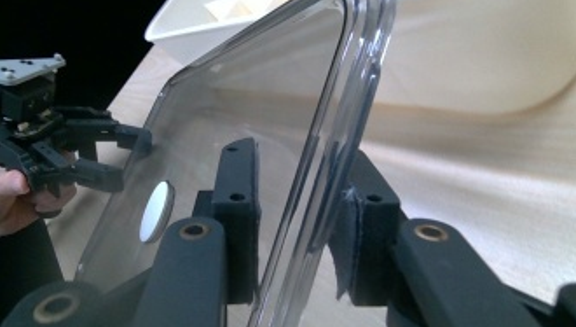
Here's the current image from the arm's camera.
3D dist the point at (61, 139) to the tray seen at (479, 44) (inches) = 13.7
lens-to-point at (65, 289) distance (inches) = 2.2
the point at (61, 139) range from camera (inches) = 13.4
true distance the point at (423, 111) to the point at (65, 289) (inches) = 6.7
3D dist the point at (402, 224) to the point at (545, 287) (inches) = 3.3
